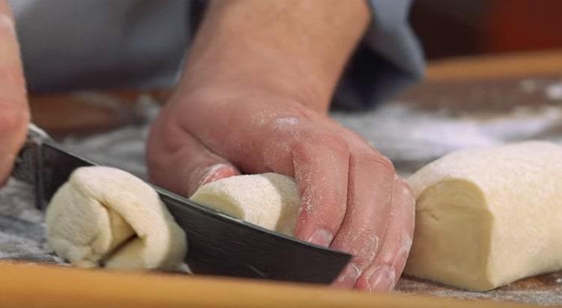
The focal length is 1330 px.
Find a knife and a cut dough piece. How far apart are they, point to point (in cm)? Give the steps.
Knife: pixel (198, 226), depth ≈ 55.1 cm
Cut dough piece: pixel (113, 223), depth ≈ 55.3 cm
Offset in the image plane ≈ 3.5 cm
Depth offset = 55.3 - 55.1 = 0.2 cm
Total distance = sqrt(offset in the image plane^2 + depth offset^2) = sqrt(3.5^2 + 0.2^2) = 3.5 cm
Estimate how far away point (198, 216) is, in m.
0.547
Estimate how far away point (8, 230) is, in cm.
61.3
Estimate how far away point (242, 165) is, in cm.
62.0
